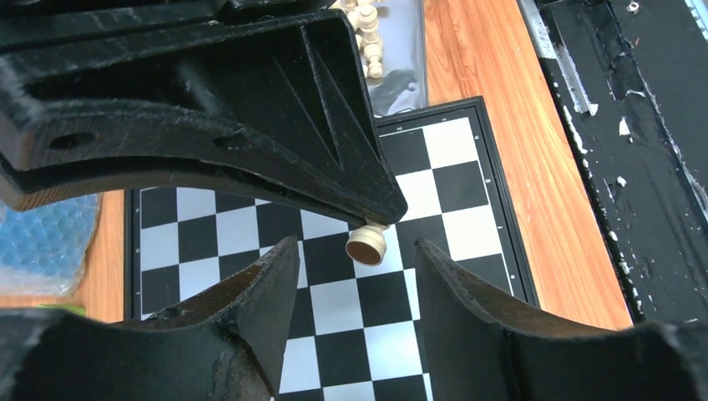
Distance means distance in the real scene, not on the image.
Question: distance the point at 334,55 and the point at 264,292
Answer: 8.7 centimeters

Question: If I drew a straight line from the point at 73,70 to the point at 425,174, how long would it be?
Answer: 23.6 centimeters

Question: I'd like to know which is nearer the camera: the point at 334,55 or the point at 148,296.
Answer: the point at 334,55

Question: Which has the larger distance to the camera, the point at 173,284 or the point at 264,292?
Answer: the point at 173,284

Question: Which has the larger distance to the camera, the point at 172,74 or the point at 425,174?
Answer: the point at 425,174

Question: Depth estimate for the point at 73,70, please.
Answer: 6.4 centimeters

